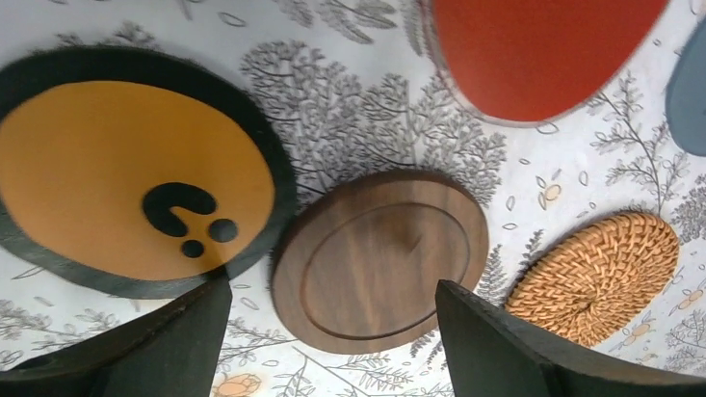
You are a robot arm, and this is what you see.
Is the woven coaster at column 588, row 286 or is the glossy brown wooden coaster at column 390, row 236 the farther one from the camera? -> The woven coaster.
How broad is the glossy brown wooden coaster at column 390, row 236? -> Approximately 8.7 cm.
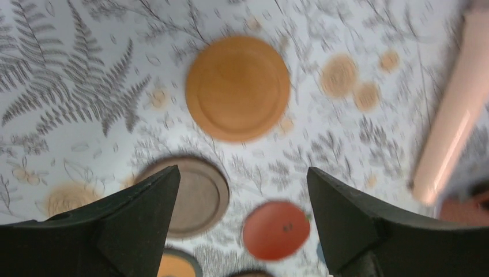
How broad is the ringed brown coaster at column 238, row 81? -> Approximately 9.0 cm.
